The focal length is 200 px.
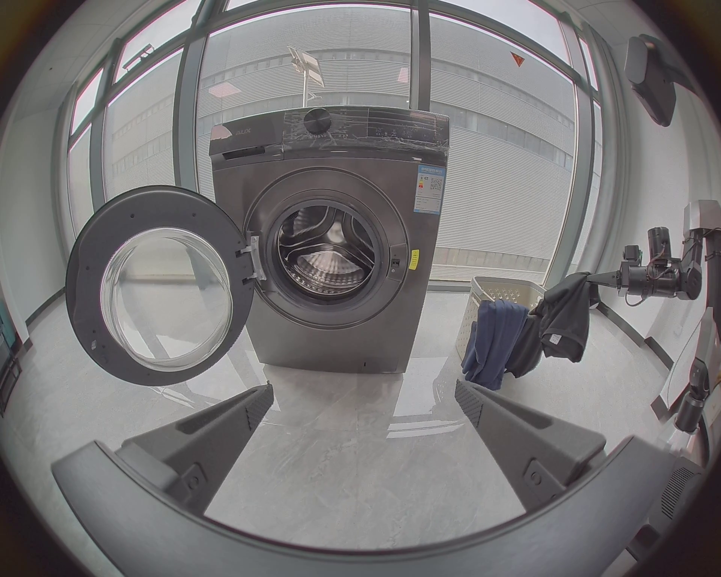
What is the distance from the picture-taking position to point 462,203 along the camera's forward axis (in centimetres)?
114.6

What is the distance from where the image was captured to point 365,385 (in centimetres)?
68.7

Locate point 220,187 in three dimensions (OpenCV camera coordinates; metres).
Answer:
(-0.362, -0.264, 0.406)

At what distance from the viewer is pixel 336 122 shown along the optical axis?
339 mm

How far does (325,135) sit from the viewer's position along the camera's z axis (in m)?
0.349

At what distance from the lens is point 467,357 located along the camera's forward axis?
65.8cm

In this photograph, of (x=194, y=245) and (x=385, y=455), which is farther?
(x=385, y=455)

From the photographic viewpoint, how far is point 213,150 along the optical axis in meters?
0.347

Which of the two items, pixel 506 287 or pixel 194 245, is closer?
pixel 194 245

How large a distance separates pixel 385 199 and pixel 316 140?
0.673 feet

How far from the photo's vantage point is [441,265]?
136.6 centimetres

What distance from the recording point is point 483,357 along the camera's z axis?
565 mm

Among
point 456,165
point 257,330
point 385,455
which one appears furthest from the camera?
point 456,165

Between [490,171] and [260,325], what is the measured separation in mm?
1566

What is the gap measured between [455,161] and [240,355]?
1.598 m

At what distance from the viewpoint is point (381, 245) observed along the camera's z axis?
0.483 metres

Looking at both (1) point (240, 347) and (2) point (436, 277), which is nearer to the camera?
(1) point (240, 347)

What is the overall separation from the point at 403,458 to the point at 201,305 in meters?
0.674

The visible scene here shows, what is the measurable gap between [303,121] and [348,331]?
580 millimetres

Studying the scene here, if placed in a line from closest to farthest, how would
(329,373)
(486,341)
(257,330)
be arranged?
(486,341) → (257,330) → (329,373)

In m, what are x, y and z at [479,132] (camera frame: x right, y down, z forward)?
(0.762, -0.996, 0.905)

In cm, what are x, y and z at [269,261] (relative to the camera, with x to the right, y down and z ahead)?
(-25.0, -7.4, 51.0)

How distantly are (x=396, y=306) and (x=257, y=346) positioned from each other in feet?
1.760
